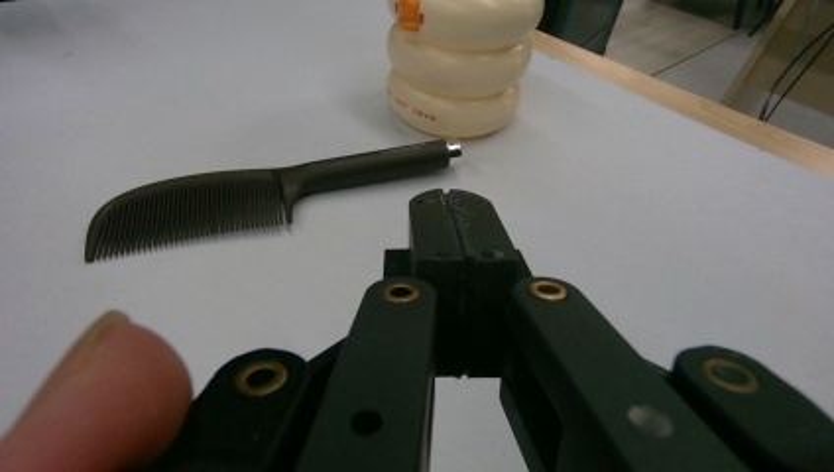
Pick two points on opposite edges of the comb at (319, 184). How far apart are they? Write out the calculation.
Real span: about 20.8 cm
Edge pixels: (89, 228), (449, 160)
Span in pixels = sqrt((449 - 89)^2 + (228 - 160)^2) = 366 px
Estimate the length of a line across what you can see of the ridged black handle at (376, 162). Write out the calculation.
Real span: about 10.4 cm
Edge pixels: (284, 196), (442, 139)
Span in pixels = sqrt((442 - 284)^2 + (196 - 139)^2) = 168 px
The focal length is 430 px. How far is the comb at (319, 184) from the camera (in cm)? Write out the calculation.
Depth = focal length * real span / span in pixels = 430 * 20.8 / 366 = 24.4 cm
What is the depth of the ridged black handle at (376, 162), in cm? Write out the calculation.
Depth = focal length * real span / span in pixels = 430 * 10.4 / 168 = 26.6 cm
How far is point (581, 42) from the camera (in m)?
1.803
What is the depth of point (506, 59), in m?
0.278
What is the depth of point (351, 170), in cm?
26.1
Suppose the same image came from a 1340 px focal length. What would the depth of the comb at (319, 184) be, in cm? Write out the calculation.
Depth = focal length * real span / span in pixels = 1340 * 20.8 / 366 = 76.2 cm
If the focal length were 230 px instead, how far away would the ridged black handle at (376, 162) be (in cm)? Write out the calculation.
Depth = focal length * real span / span in pixels = 230 * 10.4 / 168 = 14.2 cm
